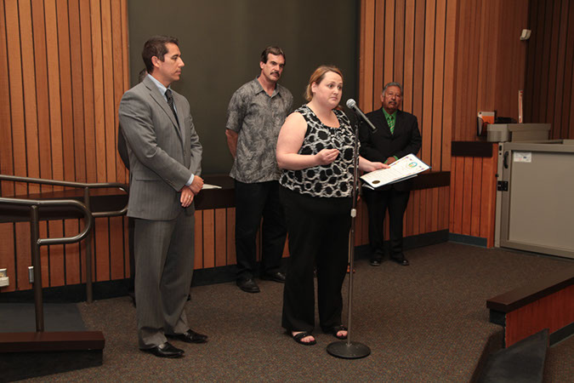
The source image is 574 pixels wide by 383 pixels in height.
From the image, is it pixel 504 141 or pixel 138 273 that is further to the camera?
pixel 504 141

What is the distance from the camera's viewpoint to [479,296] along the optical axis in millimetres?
3830

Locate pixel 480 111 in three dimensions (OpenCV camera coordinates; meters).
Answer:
(2.08, -0.86, 5.80)

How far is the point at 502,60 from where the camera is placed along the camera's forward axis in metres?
5.98

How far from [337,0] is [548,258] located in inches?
124

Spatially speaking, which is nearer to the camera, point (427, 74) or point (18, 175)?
point (18, 175)

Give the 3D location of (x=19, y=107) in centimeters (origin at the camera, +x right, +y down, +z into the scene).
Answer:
(-177, -55, 357)

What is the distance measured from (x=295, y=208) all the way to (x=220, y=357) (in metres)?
0.85

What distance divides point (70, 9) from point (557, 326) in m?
4.01

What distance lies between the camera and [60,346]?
2533 millimetres

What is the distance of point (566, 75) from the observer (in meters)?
7.38

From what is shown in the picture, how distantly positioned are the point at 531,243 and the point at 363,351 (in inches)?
120

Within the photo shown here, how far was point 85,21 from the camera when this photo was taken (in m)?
3.76

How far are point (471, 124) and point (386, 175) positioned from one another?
3361 mm

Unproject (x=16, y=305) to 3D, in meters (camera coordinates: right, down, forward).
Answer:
(-1.64, 0.70, 3.29)

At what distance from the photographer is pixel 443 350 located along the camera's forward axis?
2889 millimetres

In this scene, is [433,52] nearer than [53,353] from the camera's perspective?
No

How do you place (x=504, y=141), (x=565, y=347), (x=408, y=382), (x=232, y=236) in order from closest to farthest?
(x=408, y=382) < (x=565, y=347) < (x=232, y=236) < (x=504, y=141)

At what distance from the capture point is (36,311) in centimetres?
266

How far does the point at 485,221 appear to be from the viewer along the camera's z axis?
5406 millimetres

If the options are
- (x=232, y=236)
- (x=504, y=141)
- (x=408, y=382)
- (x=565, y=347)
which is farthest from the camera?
(x=504, y=141)

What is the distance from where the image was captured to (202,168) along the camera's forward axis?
4656 mm

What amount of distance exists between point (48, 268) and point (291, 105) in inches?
79.7
